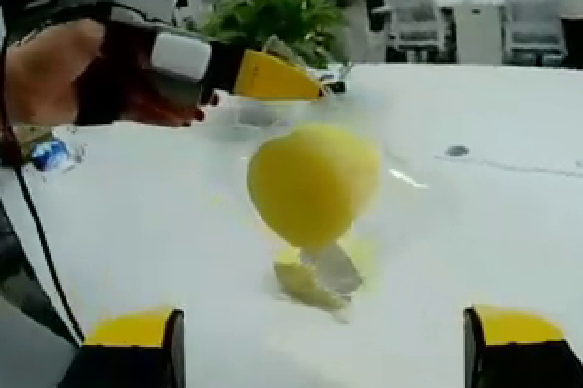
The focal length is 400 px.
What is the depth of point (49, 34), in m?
0.20
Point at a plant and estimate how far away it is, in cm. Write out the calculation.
Pixel: (306, 19)
Endpoints: (227, 3), (335, 33)
Size in the image = sqrt((335 - 227)**2 + (33 - 3)**2) = 112 px
Actual size ~ 26.2 cm
Distance = focal length * actual size / size in the image = 400 * 26.2 / 112 = 93.6 cm
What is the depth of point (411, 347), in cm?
31.5
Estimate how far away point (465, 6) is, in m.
3.00
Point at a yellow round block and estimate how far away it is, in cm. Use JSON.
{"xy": [313, 175], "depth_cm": 23.1}
